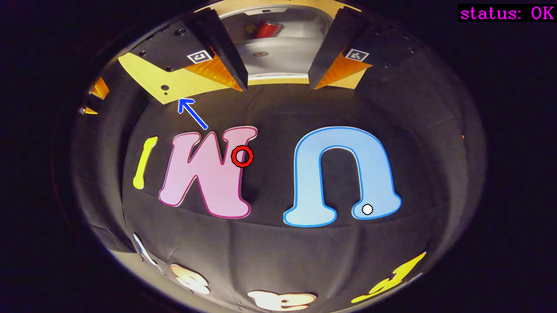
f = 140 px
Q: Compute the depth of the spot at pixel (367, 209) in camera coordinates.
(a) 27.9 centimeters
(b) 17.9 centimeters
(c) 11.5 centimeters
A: a
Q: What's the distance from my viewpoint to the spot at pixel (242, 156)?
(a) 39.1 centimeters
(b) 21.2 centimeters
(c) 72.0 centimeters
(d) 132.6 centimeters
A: a
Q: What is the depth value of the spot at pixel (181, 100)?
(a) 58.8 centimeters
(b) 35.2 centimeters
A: a
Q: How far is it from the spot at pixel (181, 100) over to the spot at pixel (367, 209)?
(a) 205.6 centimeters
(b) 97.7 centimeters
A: b
